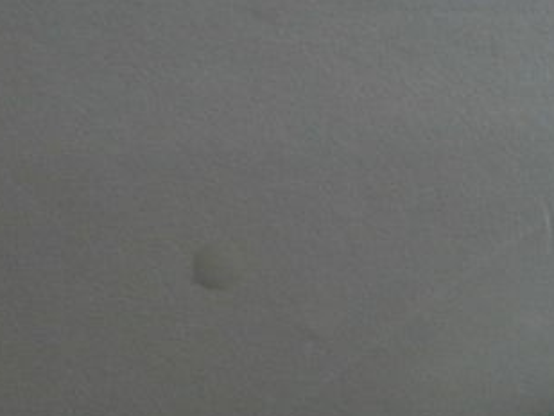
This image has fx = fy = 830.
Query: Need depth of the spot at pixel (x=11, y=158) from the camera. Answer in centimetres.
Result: The distance from the camera to the spot at pixel (x=11, y=158) comes out to 16.0 centimetres.
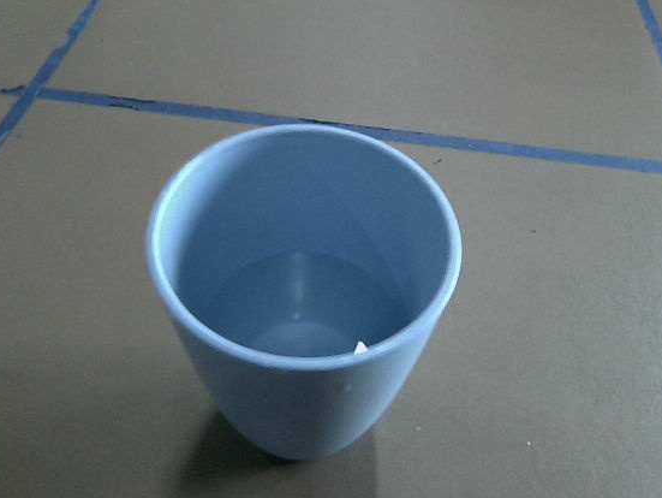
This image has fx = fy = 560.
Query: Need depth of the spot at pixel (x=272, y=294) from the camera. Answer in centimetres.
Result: The distance from the camera to the spot at pixel (x=272, y=294) comes out to 21.3 centimetres.
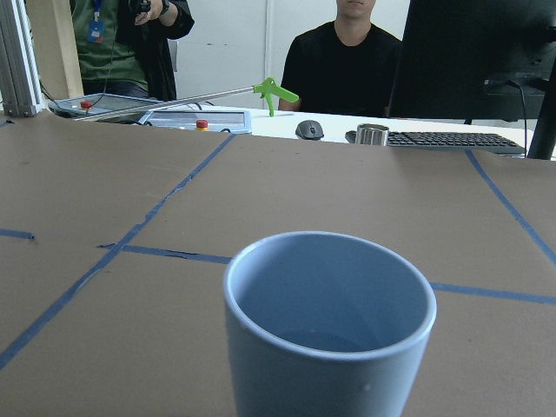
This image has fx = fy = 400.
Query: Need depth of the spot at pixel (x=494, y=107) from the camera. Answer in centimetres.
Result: The distance from the camera to the spot at pixel (x=494, y=107) comes out to 75.9 centimetres.
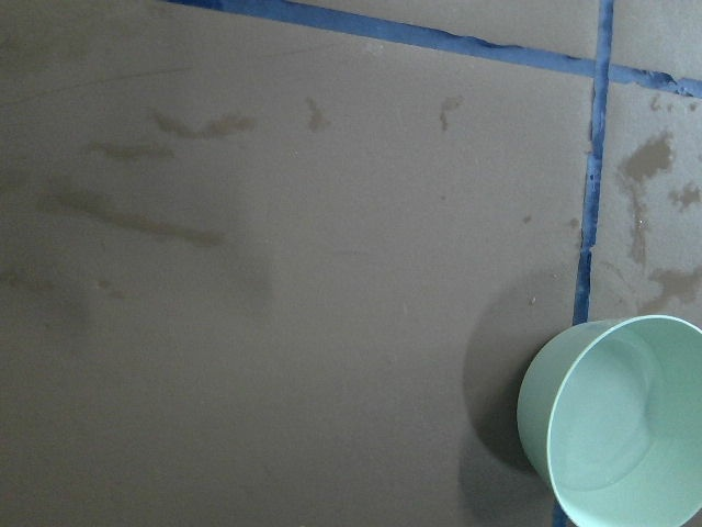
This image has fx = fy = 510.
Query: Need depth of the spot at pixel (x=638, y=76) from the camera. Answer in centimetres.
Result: The distance from the camera to the spot at pixel (x=638, y=76) comes out to 29.8 centimetres.
